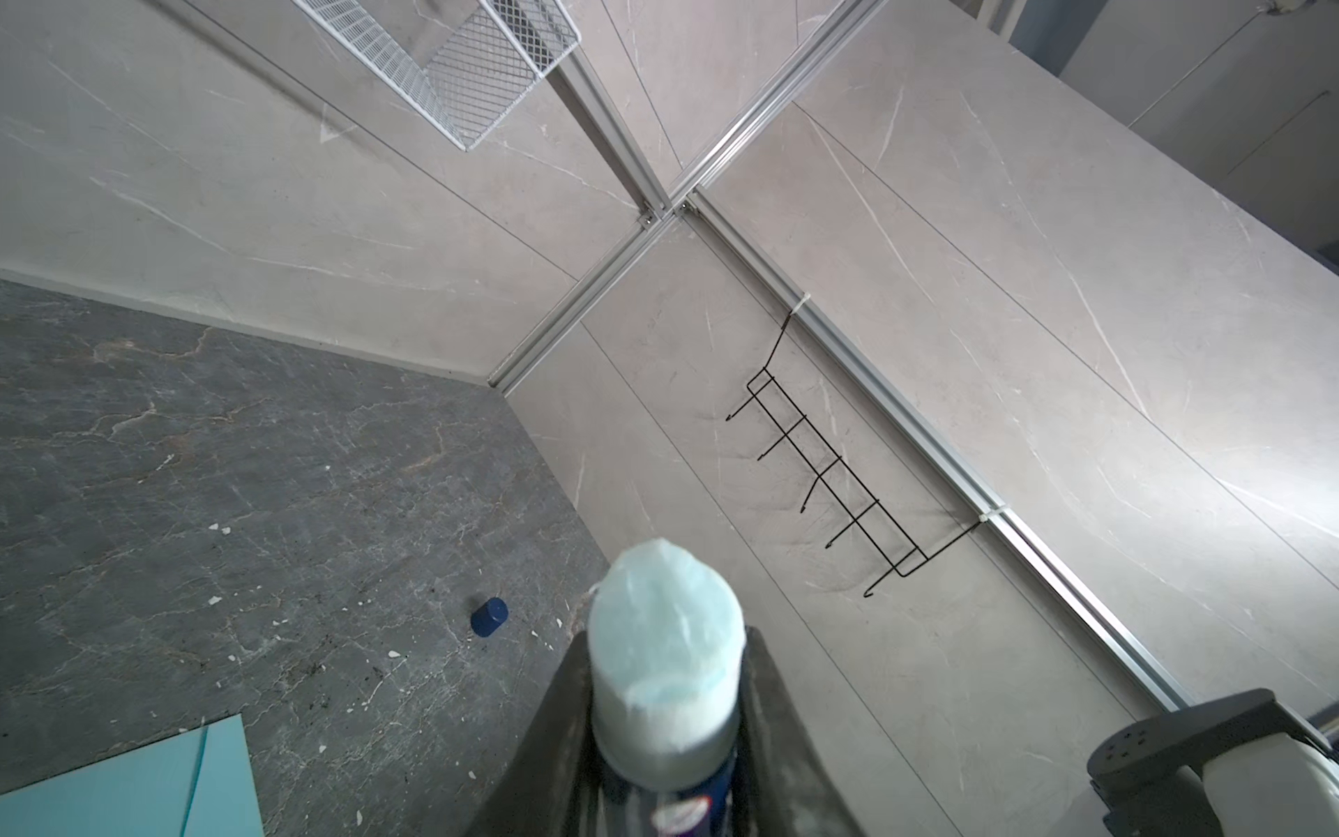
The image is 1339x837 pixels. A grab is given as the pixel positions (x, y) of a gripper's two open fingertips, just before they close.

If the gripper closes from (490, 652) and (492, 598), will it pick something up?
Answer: Yes

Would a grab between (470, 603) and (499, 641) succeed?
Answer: Yes

